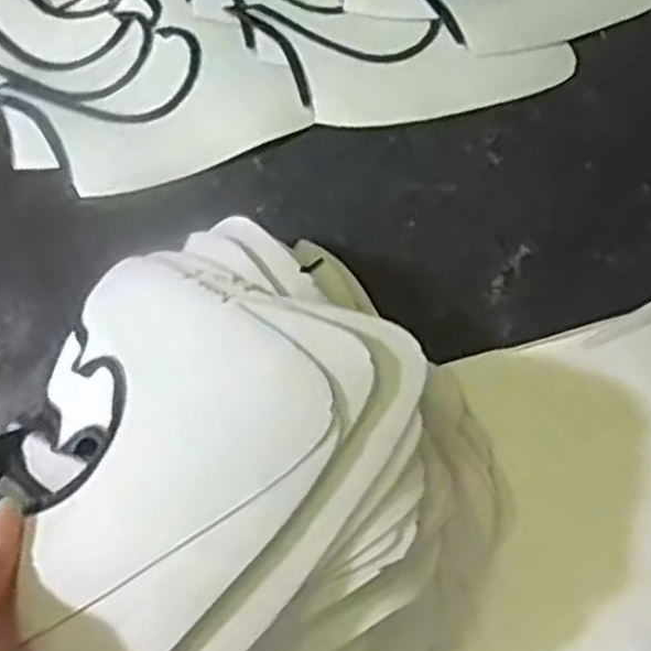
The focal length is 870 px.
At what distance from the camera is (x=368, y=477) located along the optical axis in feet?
1.130

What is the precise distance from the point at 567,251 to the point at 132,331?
0.239m

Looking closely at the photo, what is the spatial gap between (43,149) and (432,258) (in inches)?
9.79

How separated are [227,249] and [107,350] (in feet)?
0.244

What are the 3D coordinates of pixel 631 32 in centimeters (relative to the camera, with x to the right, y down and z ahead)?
(19.8, -19.0, 54.2)

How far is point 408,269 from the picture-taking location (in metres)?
0.474

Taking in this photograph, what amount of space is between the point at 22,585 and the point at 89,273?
0.211 m

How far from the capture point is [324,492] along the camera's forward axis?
13.33 inches

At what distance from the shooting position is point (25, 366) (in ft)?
1.574

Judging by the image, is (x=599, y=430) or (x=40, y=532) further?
(x=599, y=430)

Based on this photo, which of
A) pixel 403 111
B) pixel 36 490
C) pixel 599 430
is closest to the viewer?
pixel 36 490

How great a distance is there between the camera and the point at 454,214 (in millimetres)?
491

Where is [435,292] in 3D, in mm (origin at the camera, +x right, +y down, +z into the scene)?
(60, -18, 466)

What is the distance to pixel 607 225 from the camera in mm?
481

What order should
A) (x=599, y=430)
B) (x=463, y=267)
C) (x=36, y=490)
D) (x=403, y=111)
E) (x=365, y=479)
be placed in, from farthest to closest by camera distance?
(x=403, y=111) > (x=463, y=267) > (x=599, y=430) > (x=36, y=490) > (x=365, y=479)

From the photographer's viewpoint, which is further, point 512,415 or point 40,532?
point 512,415

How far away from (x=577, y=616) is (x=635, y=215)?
22.3 centimetres

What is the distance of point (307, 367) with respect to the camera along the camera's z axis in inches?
14.03

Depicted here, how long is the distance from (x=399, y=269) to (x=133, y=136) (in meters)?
0.192

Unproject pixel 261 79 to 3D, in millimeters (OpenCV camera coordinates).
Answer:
(-40, -155, 548)

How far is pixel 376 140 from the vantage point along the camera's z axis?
0.524 meters

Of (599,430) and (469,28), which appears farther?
(469,28)

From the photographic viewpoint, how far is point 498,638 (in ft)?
1.298
